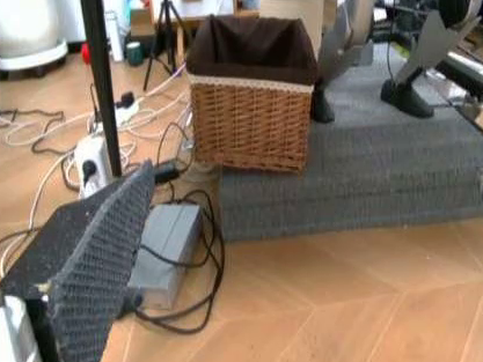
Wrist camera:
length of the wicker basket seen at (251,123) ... 28.5 centimeters
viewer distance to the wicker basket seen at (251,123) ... 92.8 centimeters
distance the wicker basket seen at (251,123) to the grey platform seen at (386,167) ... 36.4 centimeters
